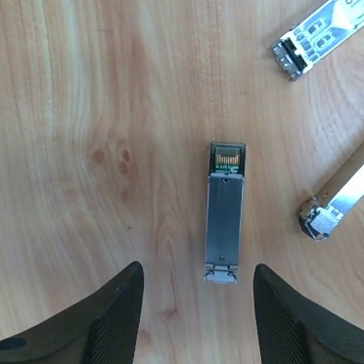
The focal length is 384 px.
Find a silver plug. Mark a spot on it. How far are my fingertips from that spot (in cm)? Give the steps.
Where the fingertips would meet: at (198, 278), depth: about 14.9 cm
Silver plug: at (225, 211), depth: about 14.6 cm
Forward = object depth - fingertip depth = 14.6 - 14.9 = -0.3 cm
Right of the fingertips: about 1.0 cm
Down from the fingertips: about -2.6 cm
Distance = sqrt(forward^2 + right^2 + down^2) = sqrt((-0.3)^2 + 1.0^2 + (-2.6)^2) = 2.8 cm
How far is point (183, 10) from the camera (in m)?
0.128
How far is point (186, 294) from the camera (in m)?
0.174
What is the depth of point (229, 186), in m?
0.142
